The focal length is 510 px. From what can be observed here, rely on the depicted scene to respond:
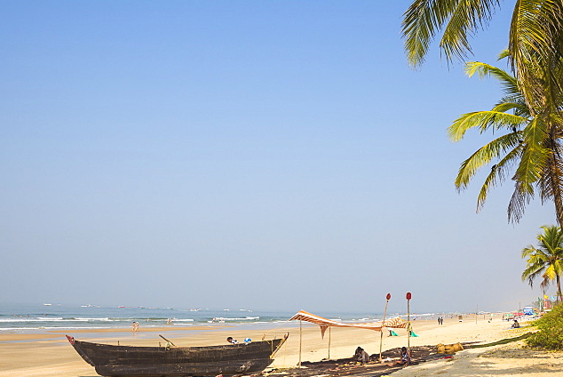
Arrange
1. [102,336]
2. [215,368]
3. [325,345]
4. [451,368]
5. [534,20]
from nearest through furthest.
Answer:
[534,20], [451,368], [215,368], [325,345], [102,336]

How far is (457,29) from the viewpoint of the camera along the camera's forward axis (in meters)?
9.54

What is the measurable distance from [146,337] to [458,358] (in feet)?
113

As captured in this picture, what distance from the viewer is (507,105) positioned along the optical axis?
48.9ft

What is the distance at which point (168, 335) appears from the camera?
49323 millimetres

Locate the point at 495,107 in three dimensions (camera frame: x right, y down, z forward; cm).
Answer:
(659, -249, 1491)

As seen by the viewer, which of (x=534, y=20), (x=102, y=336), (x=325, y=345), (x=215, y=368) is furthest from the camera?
(x=102, y=336)

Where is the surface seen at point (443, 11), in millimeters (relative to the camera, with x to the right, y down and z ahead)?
(3307, -3614, 9897)

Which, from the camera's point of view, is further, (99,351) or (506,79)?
(99,351)

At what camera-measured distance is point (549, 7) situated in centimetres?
803

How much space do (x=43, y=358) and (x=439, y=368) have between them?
23550 mm

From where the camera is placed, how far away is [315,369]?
1807 centimetres

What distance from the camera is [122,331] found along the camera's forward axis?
54.8m

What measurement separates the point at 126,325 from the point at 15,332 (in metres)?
15.6

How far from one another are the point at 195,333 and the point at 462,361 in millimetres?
38737

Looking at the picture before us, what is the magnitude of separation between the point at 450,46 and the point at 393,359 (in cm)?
1376

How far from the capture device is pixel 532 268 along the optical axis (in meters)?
43.5

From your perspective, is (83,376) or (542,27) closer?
(542,27)

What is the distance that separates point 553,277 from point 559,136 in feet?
102

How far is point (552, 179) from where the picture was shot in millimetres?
14252

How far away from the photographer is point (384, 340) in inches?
1527

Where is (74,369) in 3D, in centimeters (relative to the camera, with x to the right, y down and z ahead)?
(-905, 794, 2456)

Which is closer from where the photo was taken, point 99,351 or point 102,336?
point 99,351
